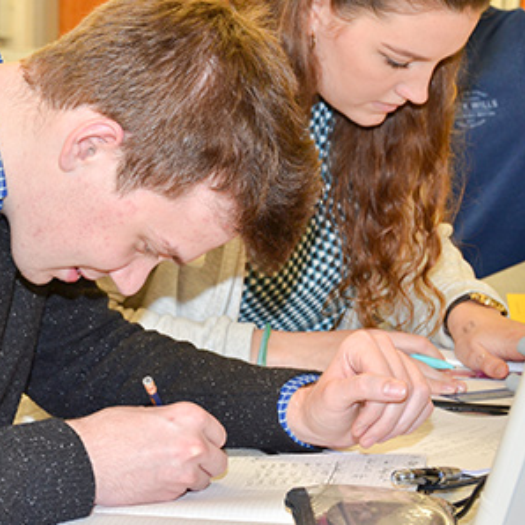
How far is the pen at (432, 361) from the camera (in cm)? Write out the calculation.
Opposite edges: (410, 356), (455, 367)
True size parallel to the image plane ≈ 6.7 cm
Size in the image = √((455 − 410)² + (367 − 356)²) = 46 px
Focal length ≈ 1040 px
Depth = focal length × true size / size in the image = 1040 × 6.7 / 46 = 151.5 cm
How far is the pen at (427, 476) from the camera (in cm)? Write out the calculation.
Opposite edges: (391, 478), (462, 474)
True size parallel to the image plane ≈ 7.0 cm
Size in the image = √((462 − 391)² + (478 − 474)²) = 71 px
Depth = focal length × true size / size in the image = 1040 × 7.0 / 71 = 102.5 cm
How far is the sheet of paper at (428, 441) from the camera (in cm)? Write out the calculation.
Opposite edges: (353, 450), (492, 465)
True size parallel to the image plane ≈ 16.0 cm
Size in the image = √((492 − 353)² + (465 − 450)²) = 140 px
Depth = focal length × true size / size in the image = 1040 × 16.0 / 140 = 118.9 cm
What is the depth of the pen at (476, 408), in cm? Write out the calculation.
Opposite edges: (433, 405), (509, 411)
True size parallel to the image plane ≈ 9.5 cm
Size in the image = √((509 − 433)² + (411 − 405)²) = 76 px
Depth = focal length × true size / size in the image = 1040 × 9.5 / 76 = 130.0 cm
